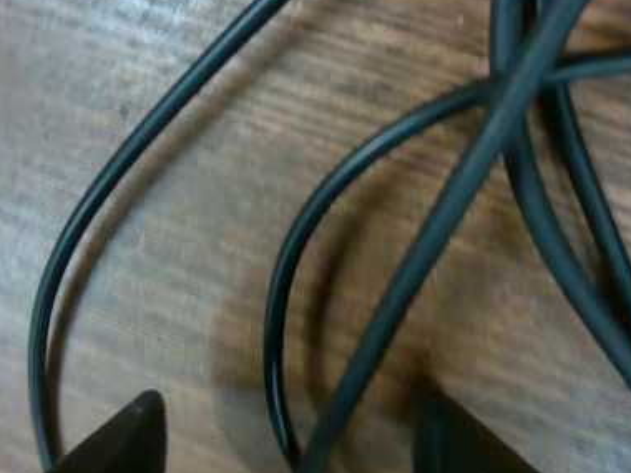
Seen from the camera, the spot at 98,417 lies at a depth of 0.119 meters.
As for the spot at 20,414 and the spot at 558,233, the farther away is the spot at 20,414.
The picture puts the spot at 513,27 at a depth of 0.072 meters.
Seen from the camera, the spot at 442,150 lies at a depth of 0.084 meters.
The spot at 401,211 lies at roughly 0.089 meters from the camera.
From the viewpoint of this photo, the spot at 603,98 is 0.077 meters away.
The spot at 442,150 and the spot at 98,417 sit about 0.093 meters from each other.
